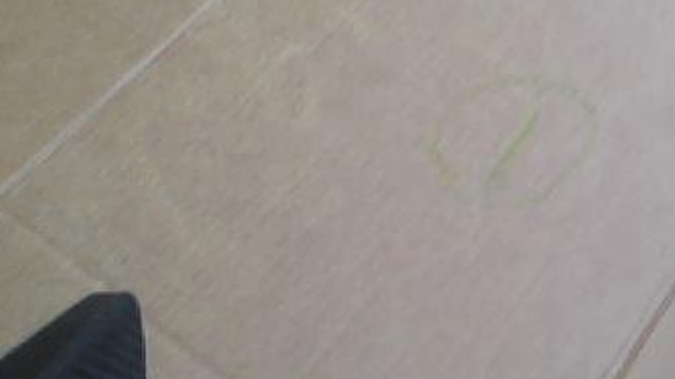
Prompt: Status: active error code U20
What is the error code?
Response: The error code is U20.

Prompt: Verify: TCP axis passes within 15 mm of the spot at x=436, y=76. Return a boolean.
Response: false

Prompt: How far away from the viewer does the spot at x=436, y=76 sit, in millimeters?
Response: The spot at x=436, y=76 is at a depth of 332 mm.

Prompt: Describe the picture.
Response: A blurry view of a beige tiled surface with a faint green circle with a line inside it, and a dark ridged object at the lower left corner.

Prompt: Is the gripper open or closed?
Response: Can't tell from this view.

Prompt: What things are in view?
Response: Beige tiles with pale joint lines, a faint green circular mark, and part of a dark ridged object.

